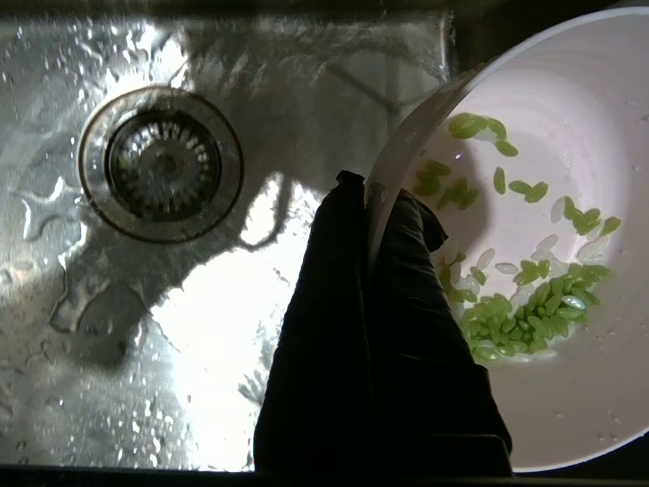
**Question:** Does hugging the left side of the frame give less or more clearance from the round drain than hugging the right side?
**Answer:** less

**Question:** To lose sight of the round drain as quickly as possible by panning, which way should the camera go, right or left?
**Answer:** right

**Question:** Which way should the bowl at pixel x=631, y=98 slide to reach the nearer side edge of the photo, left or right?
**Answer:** right

